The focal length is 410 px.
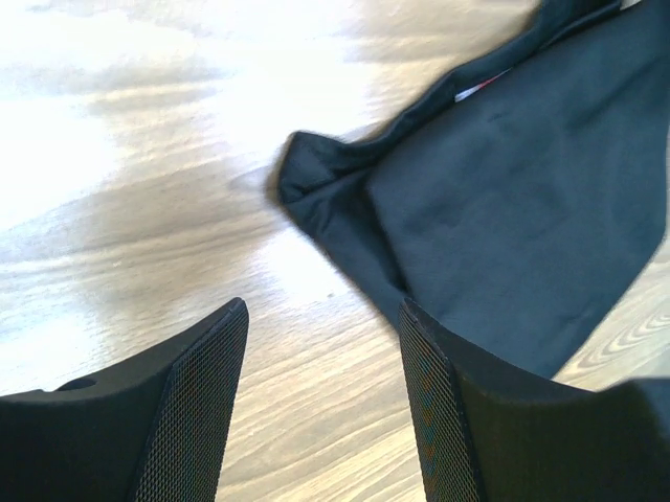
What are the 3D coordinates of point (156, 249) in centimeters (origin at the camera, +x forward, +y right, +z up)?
(17.2, -7.6, 0.3)

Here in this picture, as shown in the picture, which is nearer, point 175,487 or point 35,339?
point 175,487

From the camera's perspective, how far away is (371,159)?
200 mm

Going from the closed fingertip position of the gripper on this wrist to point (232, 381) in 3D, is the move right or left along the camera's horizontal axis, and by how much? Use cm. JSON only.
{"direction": "left", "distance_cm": 2.6}

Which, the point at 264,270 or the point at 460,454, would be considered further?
the point at 264,270

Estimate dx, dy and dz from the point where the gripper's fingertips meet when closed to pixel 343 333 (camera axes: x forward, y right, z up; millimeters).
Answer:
(76, 10, -24)

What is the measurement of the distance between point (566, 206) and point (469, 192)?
0.290ft

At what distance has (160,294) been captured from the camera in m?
0.178

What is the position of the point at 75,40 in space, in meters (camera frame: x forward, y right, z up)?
(0.142, -0.092, 0.076)

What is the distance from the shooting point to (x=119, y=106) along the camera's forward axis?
153mm

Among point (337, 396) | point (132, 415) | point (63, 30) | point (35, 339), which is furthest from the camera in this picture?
point (337, 396)

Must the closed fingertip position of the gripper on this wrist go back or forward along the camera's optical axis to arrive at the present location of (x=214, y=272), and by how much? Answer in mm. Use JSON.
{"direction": "forward", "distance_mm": 36}

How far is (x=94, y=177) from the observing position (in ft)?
0.510

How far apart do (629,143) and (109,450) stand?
1.031ft

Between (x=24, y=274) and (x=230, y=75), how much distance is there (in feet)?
0.365

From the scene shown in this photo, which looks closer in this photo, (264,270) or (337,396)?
(264,270)

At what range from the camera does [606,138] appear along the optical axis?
0.248 meters

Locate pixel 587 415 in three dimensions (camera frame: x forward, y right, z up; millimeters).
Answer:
(41, 25, -16)

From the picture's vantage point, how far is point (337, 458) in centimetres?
24.7

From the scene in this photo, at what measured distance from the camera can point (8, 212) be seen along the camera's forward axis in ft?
0.482

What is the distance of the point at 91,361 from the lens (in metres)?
0.172

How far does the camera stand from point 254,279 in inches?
7.66

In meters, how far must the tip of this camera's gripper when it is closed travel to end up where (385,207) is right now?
0.058

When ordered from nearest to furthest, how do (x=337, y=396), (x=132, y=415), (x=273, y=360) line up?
(x=132, y=415) → (x=273, y=360) → (x=337, y=396)

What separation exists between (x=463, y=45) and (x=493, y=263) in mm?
118

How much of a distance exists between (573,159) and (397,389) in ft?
0.571

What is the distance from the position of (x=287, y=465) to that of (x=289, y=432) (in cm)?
2.2
